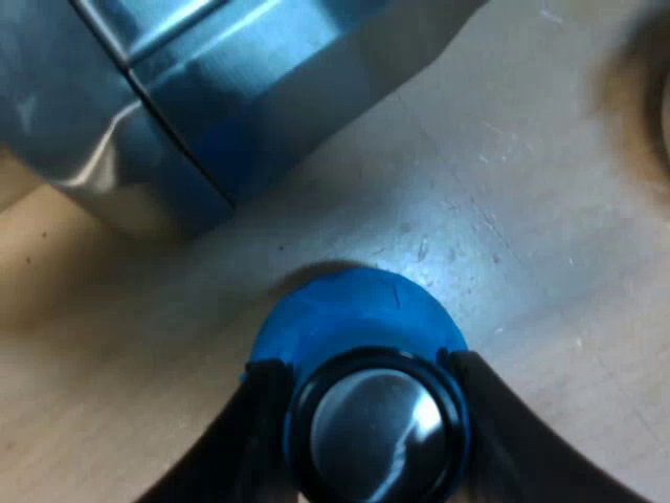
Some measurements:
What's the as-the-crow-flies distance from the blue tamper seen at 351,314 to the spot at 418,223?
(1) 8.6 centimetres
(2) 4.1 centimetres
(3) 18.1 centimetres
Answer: (2) 4.1 centimetres
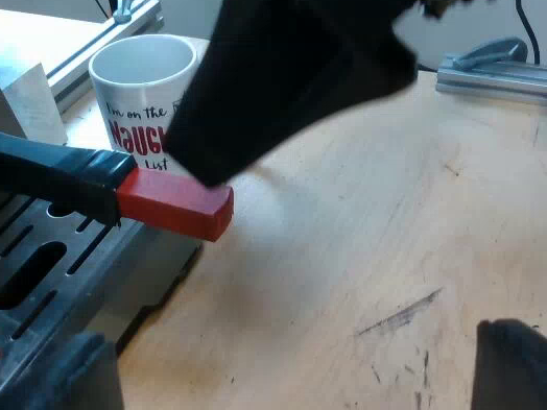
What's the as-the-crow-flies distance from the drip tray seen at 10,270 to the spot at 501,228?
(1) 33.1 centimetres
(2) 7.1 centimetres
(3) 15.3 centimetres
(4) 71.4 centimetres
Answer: (1) 33.1 centimetres
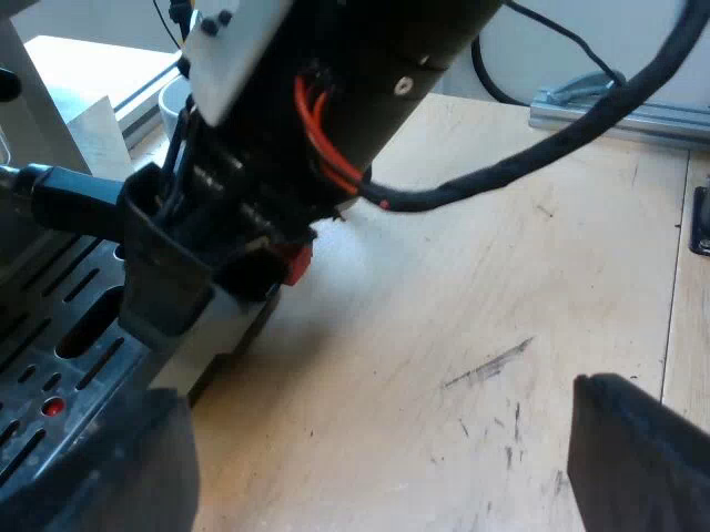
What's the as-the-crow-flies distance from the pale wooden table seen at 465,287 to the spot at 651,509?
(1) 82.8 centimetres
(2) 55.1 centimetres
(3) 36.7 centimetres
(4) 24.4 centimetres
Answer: (3) 36.7 centimetres
